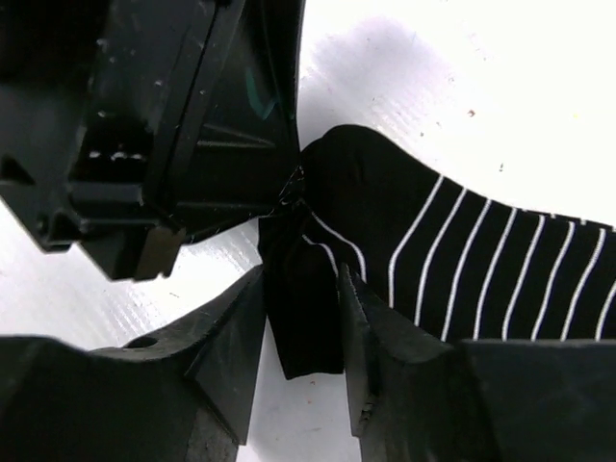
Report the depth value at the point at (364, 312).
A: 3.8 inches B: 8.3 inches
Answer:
A
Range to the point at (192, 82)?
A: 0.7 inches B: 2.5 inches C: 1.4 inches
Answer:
B
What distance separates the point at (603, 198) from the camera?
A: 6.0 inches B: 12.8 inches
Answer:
A
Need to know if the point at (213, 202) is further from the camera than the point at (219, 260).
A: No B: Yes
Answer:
A
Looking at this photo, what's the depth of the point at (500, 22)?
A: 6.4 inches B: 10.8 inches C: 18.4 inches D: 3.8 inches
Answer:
A
